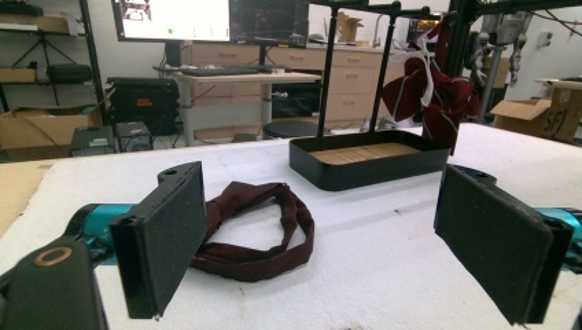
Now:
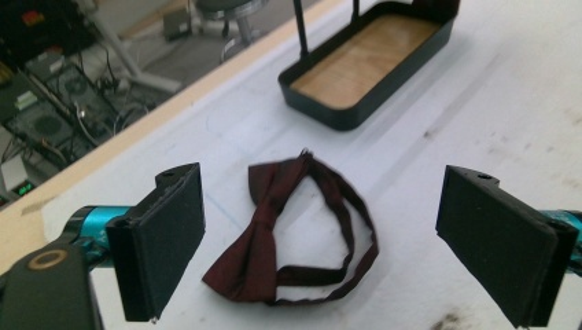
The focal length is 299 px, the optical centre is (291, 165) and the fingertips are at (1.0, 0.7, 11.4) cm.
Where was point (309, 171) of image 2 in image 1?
[279, 195]
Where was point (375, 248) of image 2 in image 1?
[306, 253]
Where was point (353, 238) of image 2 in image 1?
[289, 241]
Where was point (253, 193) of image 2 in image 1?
[225, 190]
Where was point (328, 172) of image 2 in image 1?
[295, 200]
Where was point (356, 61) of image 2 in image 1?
[358, 155]
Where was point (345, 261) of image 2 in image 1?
[272, 248]
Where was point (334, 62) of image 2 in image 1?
[341, 153]
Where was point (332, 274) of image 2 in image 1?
[255, 255]
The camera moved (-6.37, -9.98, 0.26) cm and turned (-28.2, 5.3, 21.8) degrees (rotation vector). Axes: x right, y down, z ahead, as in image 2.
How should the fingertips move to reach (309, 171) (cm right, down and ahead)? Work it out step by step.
In image 1: (279, 195)
Lens distortion: small
Without the rotation = (279, 195) rotated by (28.2, -5.3, -21.8) degrees = (233, 53)
Shift in y = 53 − 171 = -118 px
Pixels from centre = 53 − 165 = -112 px
Depth = (focal length × move down − pixels from centre × move ahead) ÷ shift = (299 × (-9.98) − (-112) × 0.26) ÷ (-118) = (-2984.02 − (-29.12)) ÷ (-118) = -2954.9 ÷ (-118) = 25.0 cm
Right of the camera = (x − centre x) × depth ÷ focal length = (309 − 291) × 25.0 ÷ 299 = 1.5 cm
Down from the camera = (y − centre y) × depth ÷ focal length = (171 − 165) × 25.0 ÷ 299 = 0.5 cm
Offset = (right, down, depth) − fingertips = (1.5, 0.5, 25.0) − (1.0, 0.7, 11.4) = (0.5, -0.2, 13.6) cm
Would the fingertips close on that exact spot? no
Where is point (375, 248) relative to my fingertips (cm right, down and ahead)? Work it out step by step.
In image 1: (306, 253)
Lens distortion: small
Without the rotation = (306, 253) rotated by (28.2, -5.3, -21.8) degrees = (281, 100)
Shift in y = 100 − 248 = -148 px
Pixels from centre = 100 − 165 = -65 px
Depth = (focal length × move down − pixels from centre × move ahead) ÷ shift = (299 × (-9.98) − (-65) × 0.26) ÷ (-148) = (-2984.02 − (-16.9)) ÷ (-148) = -2967.12 ÷ (-148) = 20.0 cm
Right of the camera = (x − centre x) × depth ÷ focal length = (375 − 291) × 20.0 ÷ 299 = 5.6 cm
Down from the camera = (y − centre y) × depth ÷ focal length = (248 − 165) × 20.0 ÷ 299 = 5.6 cm
Offset = (right, down, depth) − fingertips = (5.6, 5.6, 20.0) − (1.0, 0.7, 11.4) = (4.6, 4.9, 8.6) cm
Would the fingertips close on that exact spot? no
